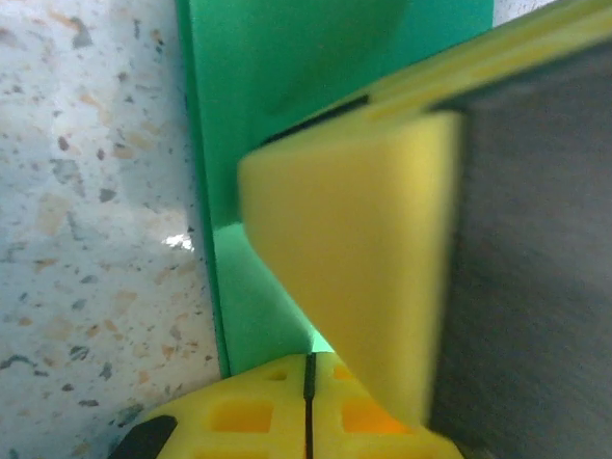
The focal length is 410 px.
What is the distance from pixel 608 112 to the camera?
0.03 meters

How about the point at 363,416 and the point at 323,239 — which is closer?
the point at 323,239

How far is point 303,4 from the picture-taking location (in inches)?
2.79

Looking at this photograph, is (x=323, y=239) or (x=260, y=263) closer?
(x=323, y=239)

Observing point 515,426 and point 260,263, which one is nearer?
point 515,426

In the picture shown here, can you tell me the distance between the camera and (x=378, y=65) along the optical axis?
0.287 ft

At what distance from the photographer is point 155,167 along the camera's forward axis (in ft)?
0.20

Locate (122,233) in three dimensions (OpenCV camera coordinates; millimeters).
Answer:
(-28, 1, 61)

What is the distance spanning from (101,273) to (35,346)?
0.01 m

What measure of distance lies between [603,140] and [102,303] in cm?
6.4

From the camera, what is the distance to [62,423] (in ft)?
0.20

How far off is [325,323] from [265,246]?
0.02 metres

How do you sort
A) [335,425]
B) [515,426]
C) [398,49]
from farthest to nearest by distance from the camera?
[398,49], [335,425], [515,426]

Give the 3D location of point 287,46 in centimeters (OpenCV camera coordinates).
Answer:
(-0.3, -3.2, 7.0)

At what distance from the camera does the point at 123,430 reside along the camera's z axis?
0.223 feet

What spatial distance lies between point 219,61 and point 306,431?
5.9 cm

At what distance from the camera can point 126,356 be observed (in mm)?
65

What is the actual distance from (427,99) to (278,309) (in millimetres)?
57

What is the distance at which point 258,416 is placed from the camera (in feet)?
0.23

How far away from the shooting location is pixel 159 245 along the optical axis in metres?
0.07

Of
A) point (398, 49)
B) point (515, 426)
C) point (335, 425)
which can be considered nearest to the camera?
point (515, 426)

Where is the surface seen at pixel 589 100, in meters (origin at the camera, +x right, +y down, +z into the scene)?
(0.020, -0.009, 0.028)
